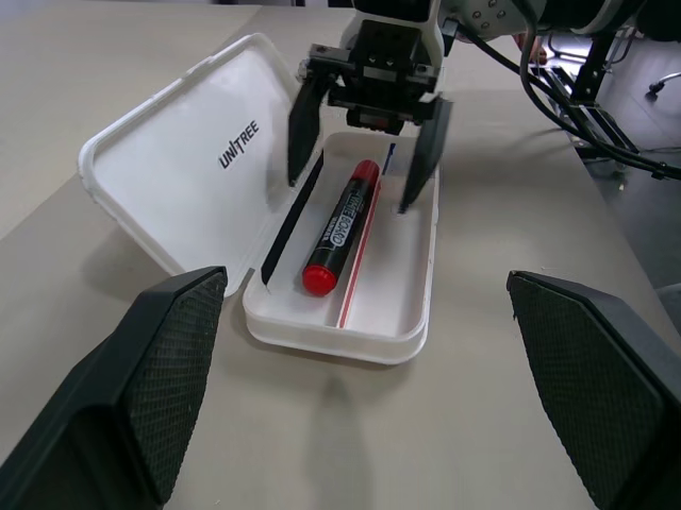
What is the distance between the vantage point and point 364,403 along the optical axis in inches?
7.07

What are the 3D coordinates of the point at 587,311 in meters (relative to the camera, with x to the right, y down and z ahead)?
(0.043, 0.009, 0.071)

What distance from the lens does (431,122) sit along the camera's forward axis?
0.739 feet

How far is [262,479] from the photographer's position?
158 millimetres

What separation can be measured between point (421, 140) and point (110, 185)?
0.151 m

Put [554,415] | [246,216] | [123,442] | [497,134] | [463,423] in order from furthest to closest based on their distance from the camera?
[497,134]
[246,216]
[463,423]
[554,415]
[123,442]

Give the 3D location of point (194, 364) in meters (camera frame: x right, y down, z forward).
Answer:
(-0.028, 0.021, 0.080)

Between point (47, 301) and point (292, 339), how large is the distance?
0.135m

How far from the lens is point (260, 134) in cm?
26.8

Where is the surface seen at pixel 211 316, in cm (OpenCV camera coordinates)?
(-2.8, 1.3, 9.2)

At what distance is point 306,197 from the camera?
278 millimetres

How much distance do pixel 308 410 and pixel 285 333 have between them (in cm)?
3.5

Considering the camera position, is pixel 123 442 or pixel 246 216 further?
pixel 246 216

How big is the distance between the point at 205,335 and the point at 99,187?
0.112 m

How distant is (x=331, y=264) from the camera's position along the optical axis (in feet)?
0.725

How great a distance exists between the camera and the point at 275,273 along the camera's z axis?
231 mm

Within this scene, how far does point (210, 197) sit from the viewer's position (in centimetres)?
21.9

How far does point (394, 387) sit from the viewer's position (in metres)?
0.185

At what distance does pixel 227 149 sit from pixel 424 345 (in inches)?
5.99

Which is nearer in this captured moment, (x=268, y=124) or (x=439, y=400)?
(x=439, y=400)

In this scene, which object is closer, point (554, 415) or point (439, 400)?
point (554, 415)

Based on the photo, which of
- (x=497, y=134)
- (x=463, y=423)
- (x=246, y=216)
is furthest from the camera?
(x=497, y=134)

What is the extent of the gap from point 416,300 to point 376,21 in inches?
6.09
